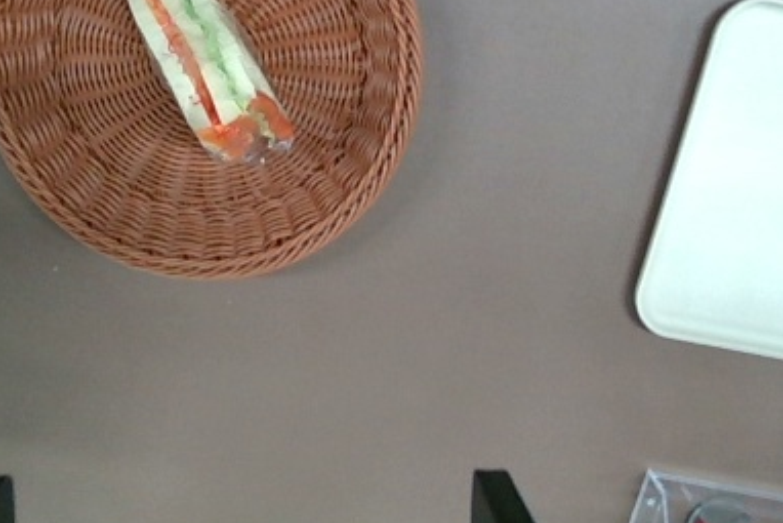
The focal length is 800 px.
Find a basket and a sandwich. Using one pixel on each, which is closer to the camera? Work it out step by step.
Basket: pixel (66, 146), depth ≈ 56.1 cm
Sandwich: pixel (201, 56), depth ≈ 47.1 cm
Comparison: 47.1 < 56.1
Answer: sandwich
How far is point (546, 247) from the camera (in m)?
0.612
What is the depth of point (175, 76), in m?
0.471
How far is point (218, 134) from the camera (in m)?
0.456
